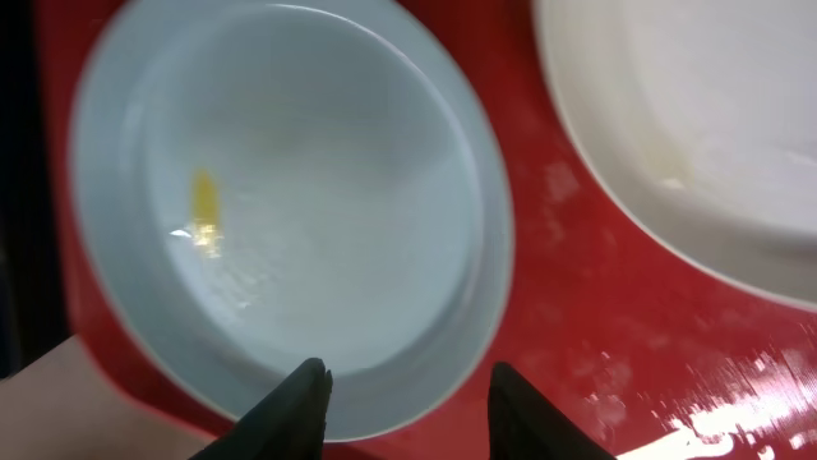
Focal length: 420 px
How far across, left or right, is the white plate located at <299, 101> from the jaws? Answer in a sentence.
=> The side offset from the fingertips to the white plate located at <299, 101> works out to 4.2 cm left.
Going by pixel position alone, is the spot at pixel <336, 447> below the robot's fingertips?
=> Yes.
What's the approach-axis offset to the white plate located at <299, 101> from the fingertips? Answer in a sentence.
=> Along the gripper's pointing direction, the white plate located at <299, 101> lies ahead of the fingertips by 9.6 cm.
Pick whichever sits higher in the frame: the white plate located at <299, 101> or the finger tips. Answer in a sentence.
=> The white plate located at <299, 101> is higher in the frame.
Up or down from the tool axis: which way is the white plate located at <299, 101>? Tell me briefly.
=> You'd move up.
